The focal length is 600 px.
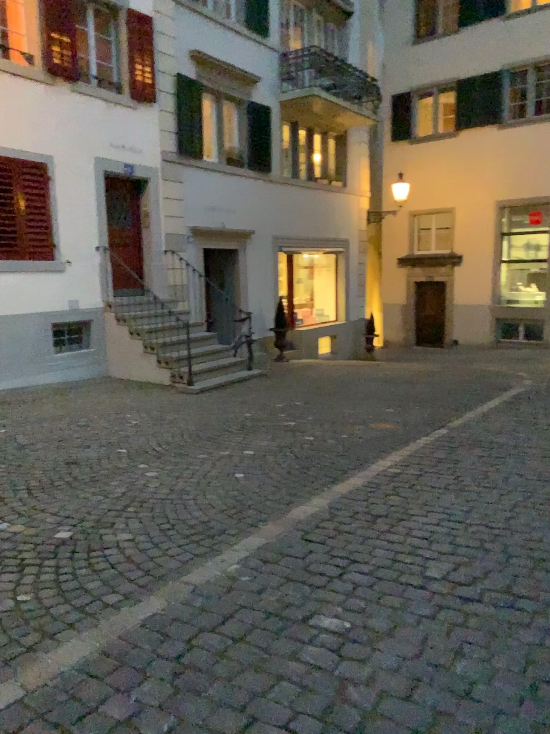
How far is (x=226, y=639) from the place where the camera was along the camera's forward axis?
250 cm

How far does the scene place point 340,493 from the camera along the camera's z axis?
4430 millimetres

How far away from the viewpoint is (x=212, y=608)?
2760 millimetres

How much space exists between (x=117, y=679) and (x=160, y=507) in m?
1.88

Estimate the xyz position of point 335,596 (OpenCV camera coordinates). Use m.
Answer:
(0.29, 1.12, 2.86)

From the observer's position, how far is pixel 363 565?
126 inches

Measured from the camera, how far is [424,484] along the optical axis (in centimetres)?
457

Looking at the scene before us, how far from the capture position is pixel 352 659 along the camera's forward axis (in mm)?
2350

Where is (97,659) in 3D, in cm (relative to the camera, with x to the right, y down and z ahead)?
(-69, 118, 237)

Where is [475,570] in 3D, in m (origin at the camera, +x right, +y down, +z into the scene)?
(1.04, 1.09, 3.11)

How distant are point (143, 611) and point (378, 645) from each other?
1.05 meters

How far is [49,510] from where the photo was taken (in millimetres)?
3982

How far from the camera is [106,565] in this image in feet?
10.5

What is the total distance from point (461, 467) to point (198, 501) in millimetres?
2210

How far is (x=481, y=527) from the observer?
368cm
